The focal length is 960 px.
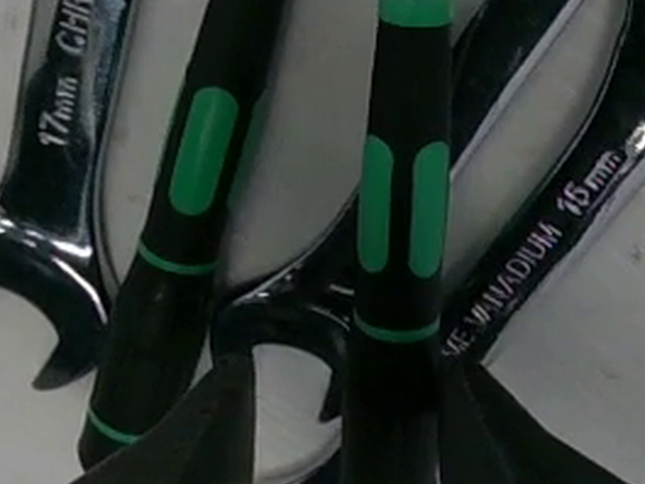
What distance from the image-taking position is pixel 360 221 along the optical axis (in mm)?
140

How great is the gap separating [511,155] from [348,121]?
26 millimetres

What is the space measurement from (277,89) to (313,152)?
1.2 cm

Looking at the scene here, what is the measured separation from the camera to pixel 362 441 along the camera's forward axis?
15.5 centimetres

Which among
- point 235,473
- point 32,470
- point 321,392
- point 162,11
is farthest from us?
point 32,470

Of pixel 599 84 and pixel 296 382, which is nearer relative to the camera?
pixel 599 84

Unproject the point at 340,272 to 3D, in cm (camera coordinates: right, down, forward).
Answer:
(0.3, 0.5, 15.6)

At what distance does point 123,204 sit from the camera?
163 mm

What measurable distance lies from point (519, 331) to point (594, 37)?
0.05 metres

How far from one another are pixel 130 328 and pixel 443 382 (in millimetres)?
52

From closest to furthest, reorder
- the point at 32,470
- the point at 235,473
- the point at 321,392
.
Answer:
the point at 235,473
the point at 321,392
the point at 32,470

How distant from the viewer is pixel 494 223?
0.15 meters

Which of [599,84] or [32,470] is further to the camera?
[32,470]

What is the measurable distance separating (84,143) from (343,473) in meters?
0.07

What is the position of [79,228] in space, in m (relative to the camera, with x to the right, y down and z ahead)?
(-0.041, -0.002, 0.163)

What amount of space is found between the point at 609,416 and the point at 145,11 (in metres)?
0.10

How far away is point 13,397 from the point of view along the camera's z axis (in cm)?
18.8

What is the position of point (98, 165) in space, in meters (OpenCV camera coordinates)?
(-0.036, -0.013, 0.157)

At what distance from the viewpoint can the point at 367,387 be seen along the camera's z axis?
15.1 cm

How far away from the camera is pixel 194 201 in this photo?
14.8 centimetres

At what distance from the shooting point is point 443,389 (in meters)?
0.14

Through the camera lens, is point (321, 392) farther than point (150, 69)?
Yes

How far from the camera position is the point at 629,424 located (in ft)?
0.55
